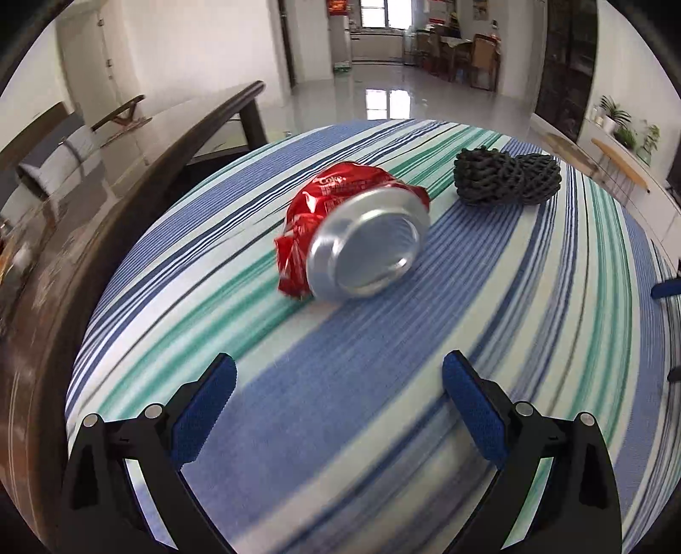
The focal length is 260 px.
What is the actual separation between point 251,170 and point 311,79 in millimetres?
3547

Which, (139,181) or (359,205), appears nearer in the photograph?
(359,205)

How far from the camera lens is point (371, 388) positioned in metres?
0.113

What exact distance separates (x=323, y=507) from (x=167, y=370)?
4.32 inches

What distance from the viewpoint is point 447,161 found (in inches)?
9.13

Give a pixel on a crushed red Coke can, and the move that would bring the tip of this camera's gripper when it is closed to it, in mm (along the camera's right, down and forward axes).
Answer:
(353, 238), offset (6, -54, -25)

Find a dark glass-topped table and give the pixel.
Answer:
(85, 179)

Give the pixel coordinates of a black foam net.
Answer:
(506, 177)

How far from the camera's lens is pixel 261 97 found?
70.89 inches

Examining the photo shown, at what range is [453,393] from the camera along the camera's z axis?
0.096 m

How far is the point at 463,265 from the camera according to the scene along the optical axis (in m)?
0.150

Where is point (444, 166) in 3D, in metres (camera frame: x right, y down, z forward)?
(0.106, -0.119, 0.225)

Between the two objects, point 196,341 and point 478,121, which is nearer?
point 196,341

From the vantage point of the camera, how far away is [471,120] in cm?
158.7

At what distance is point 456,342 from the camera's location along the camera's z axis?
122 mm

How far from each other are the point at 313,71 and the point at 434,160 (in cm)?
354.4

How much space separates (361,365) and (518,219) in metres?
0.175

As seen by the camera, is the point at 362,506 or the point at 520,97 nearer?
the point at 362,506

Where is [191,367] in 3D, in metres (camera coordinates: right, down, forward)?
(-0.081, 0.045, 0.122)

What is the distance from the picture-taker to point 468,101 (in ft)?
6.572
